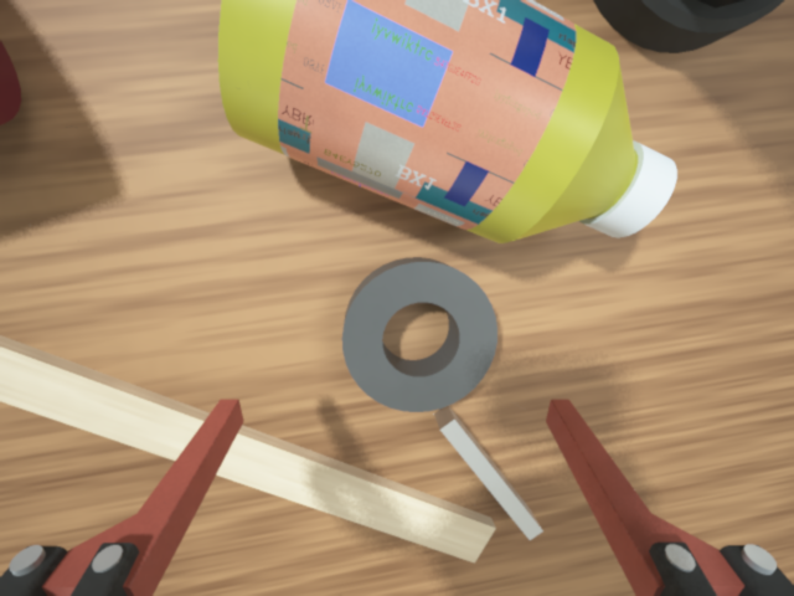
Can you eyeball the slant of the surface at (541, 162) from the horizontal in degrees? 24 deg.
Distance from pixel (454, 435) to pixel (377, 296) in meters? 0.07 m.
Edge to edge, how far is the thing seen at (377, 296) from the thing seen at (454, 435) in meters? 0.01 m.
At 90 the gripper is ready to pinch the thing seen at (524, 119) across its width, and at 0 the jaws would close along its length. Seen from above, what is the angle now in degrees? 21 deg.
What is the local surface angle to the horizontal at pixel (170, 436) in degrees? 0 deg.
